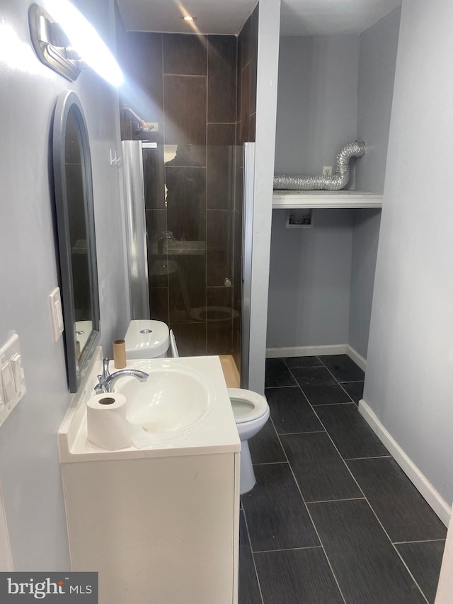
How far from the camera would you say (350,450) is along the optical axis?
260cm

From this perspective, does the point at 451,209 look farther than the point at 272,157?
No

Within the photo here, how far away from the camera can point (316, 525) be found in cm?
205

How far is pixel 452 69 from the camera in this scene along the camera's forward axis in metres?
1.96

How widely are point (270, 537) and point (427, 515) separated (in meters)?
0.75

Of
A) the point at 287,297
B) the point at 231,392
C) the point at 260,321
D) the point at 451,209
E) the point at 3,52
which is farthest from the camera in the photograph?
the point at 287,297

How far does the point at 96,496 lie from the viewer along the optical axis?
1.30 metres

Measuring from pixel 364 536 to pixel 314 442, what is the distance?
72 centimetres

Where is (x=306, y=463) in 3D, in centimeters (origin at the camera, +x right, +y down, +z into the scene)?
(43, 88, 248)

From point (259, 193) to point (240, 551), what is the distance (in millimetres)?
1855

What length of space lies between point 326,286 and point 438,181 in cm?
172

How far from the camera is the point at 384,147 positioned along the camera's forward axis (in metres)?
2.99

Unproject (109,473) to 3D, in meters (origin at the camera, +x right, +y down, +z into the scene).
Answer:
(-0.33, 0.48, 1.29)

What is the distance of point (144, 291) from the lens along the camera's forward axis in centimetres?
309

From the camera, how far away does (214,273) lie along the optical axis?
3359mm

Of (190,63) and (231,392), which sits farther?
(190,63)

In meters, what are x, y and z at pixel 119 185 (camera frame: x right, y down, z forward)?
(-0.63, -0.69, 2.71)

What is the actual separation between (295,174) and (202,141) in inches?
28.9

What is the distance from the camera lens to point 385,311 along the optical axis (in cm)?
262

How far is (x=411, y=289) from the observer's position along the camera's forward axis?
91.9 inches

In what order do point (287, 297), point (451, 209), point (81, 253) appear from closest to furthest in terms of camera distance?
point (81, 253) < point (451, 209) < point (287, 297)

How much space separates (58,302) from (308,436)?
1.98m

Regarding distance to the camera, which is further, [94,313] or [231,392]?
[231,392]
